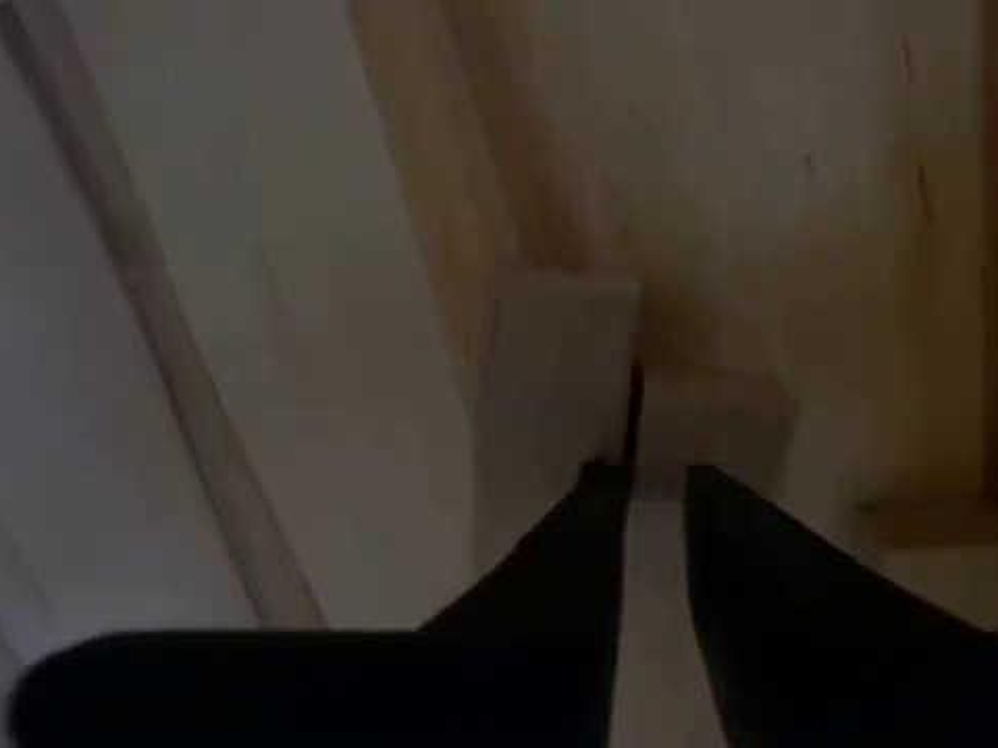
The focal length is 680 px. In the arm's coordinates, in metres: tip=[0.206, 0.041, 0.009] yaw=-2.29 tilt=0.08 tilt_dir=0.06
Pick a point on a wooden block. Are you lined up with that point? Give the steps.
Wooden block: pixel (556, 381)
Where the gripper would land: (661, 491)
Error right in the image ≈ -0.017 m
Error up in the image ≈ 0.018 m
Image right, in the arm's axes = (cos(yaw), sin(yaw)) = (cos(-2.29), sin(-2.29)) = (-0.659, -0.752)
Image up, in the arm's axes = (-sin(yaw), cos(yaw)) = (0.752, -0.659)
Move = error right · image right + error up · image up = -0.017 · (-0.659, -0.752) + 0.018 · (0.752, -0.659) = (0.025, 0.001) m
Goal = tip + move = (0.206, 0.041) + (0.025, 0.001) = (0.231, 0.042) m
Distance to move = √(0.025² + 0.001²) = 0.025 m
Lined up (within 0.02 m)? 0.025 ≥ 0.02, so no
